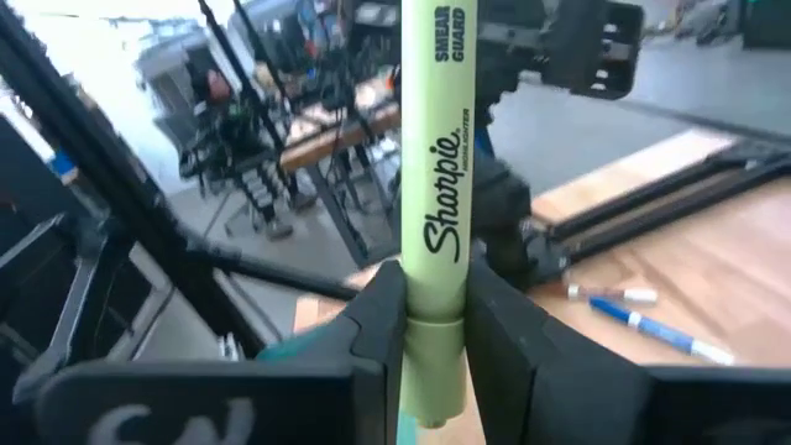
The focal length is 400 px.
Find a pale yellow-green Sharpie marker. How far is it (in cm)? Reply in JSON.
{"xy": [435, 186], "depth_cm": 9.3}
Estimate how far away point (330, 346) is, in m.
0.063
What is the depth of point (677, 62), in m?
3.064
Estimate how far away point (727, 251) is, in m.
0.445
